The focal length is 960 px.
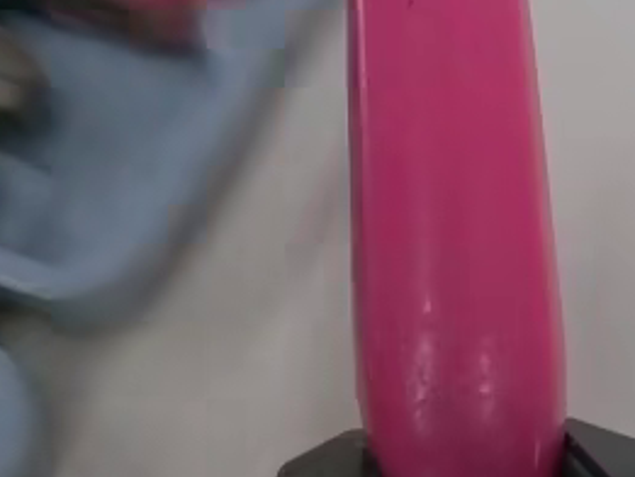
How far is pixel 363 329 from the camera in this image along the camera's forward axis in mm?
98

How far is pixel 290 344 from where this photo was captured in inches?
5.96

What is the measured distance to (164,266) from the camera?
154 millimetres

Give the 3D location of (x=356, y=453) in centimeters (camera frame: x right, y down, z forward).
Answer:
(0.4, 2.1, 9.0)

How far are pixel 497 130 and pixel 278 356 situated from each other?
62 millimetres

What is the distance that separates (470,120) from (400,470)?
38mm

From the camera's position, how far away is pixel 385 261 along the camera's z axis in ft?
0.320

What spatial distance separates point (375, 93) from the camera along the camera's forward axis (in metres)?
0.107

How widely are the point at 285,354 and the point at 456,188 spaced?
0.199 ft

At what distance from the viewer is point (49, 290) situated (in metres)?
0.142

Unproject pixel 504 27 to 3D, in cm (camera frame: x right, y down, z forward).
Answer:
(2.1, -2.3, 10.8)

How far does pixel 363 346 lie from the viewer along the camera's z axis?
97mm

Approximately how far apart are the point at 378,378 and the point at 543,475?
0.018 m

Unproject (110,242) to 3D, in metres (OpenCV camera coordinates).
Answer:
(-0.031, 0.001, 0.147)

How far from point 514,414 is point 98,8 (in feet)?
0.371

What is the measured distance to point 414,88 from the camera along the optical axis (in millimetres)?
104

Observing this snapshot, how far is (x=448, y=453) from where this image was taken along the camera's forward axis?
0.282ft

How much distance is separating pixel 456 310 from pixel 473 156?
17 mm
